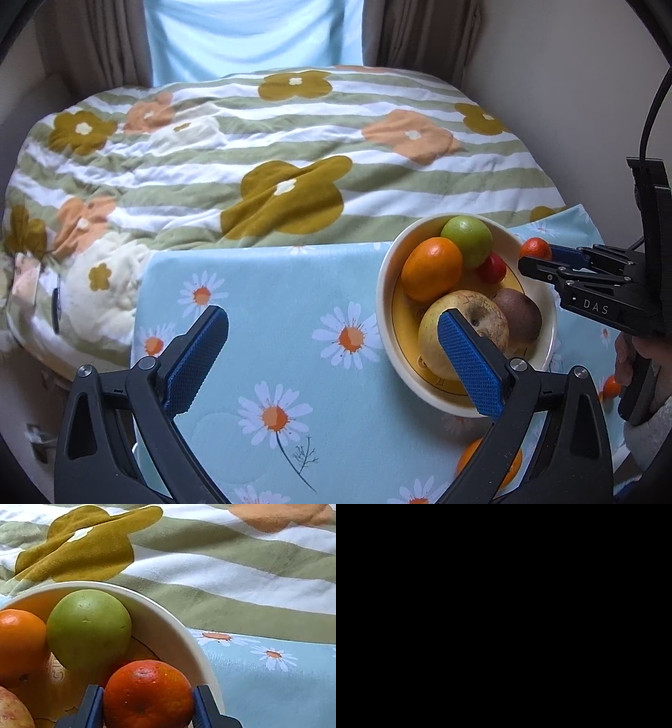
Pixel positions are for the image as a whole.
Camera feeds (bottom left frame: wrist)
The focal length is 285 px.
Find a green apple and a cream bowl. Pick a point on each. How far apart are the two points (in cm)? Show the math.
Green apple: pixel (89, 629), depth ~ 15.9 cm
Cream bowl: pixel (194, 647), depth ~ 16.0 cm
Difference across the image ~ 6.0 cm
Depth difference = 16.0 - 15.9 = 0.1 cm
Distance = sqrt(difference across the image**2 + depth difference**2) = sqrt(6.0**2 + 0.1**2) = 6.0 cm
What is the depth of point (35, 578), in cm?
48.8
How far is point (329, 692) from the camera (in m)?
0.17
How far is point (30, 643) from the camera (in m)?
0.16
